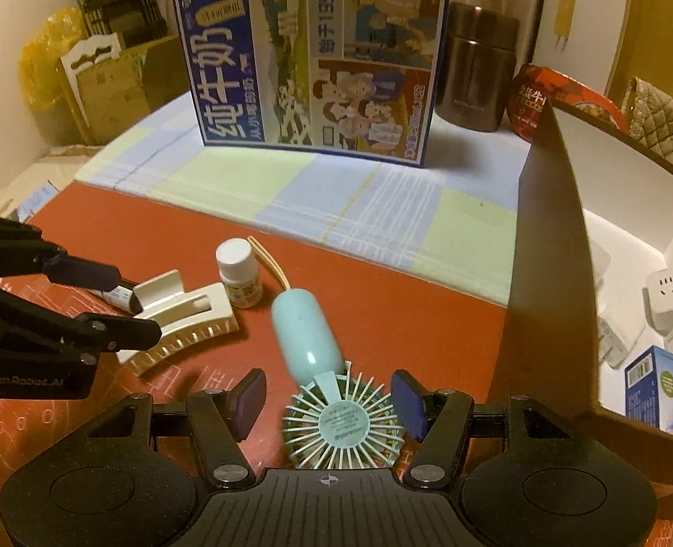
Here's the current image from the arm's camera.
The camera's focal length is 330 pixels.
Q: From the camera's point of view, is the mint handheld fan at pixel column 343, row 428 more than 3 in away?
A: Yes
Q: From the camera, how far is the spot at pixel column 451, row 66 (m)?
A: Approximately 0.393 m
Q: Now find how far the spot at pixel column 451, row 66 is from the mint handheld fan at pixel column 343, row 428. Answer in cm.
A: Approximately 47.2 cm
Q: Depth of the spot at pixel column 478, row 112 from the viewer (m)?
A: Approximately 0.419 m
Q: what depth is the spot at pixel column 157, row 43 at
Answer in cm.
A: Approximately 82.4 cm
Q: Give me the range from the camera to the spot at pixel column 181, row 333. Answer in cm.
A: Approximately 19.7 cm
